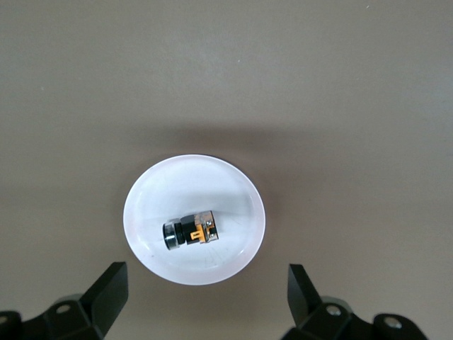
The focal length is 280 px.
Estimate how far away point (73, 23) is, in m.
0.312
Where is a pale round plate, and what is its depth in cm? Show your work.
Position in the image: (186, 184)
Opposite edges: (123, 219), (265, 219)
Apparent span = 265 - 123 = 142 px
True span ≈ 18.4 cm
Distance from the camera = focal length * true span / apparent span = 280 * 18.4 / 142 = 36.3 cm
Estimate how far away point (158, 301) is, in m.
0.407
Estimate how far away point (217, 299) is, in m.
0.408
